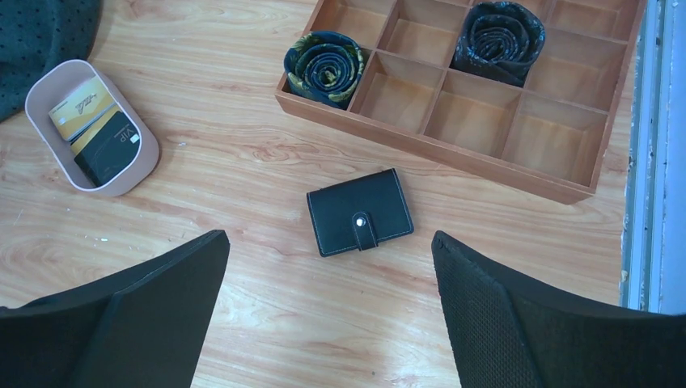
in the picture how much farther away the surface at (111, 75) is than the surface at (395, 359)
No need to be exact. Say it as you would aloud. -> Thirteen centimetres
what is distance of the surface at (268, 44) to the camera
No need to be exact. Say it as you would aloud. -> Forty-seven centimetres
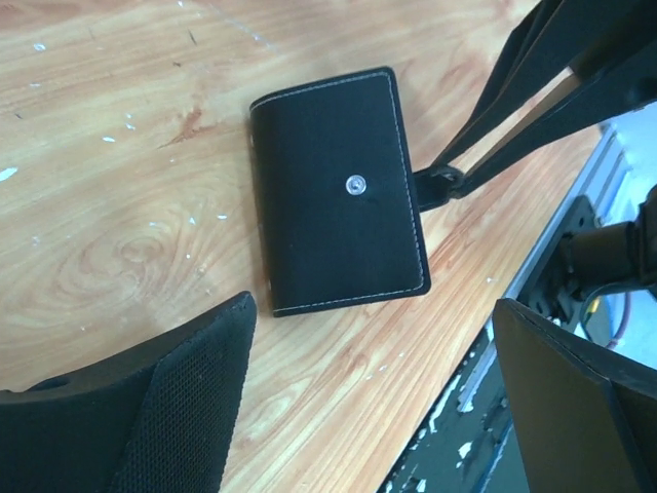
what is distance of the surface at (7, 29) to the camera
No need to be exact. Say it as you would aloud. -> Eighteen centimetres
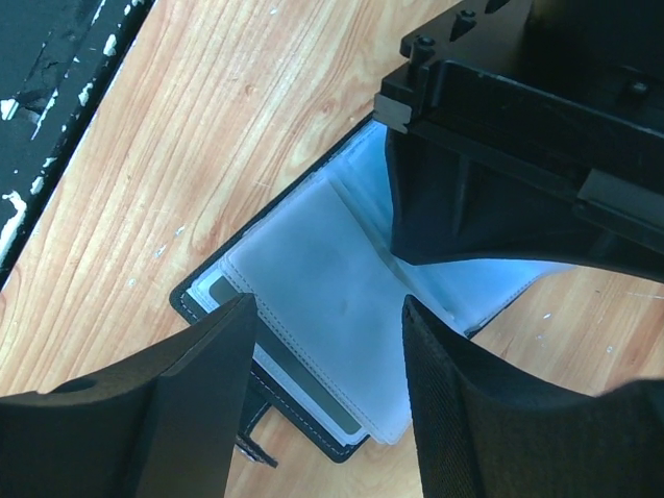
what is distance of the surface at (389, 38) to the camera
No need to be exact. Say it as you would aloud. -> Eighteen centimetres
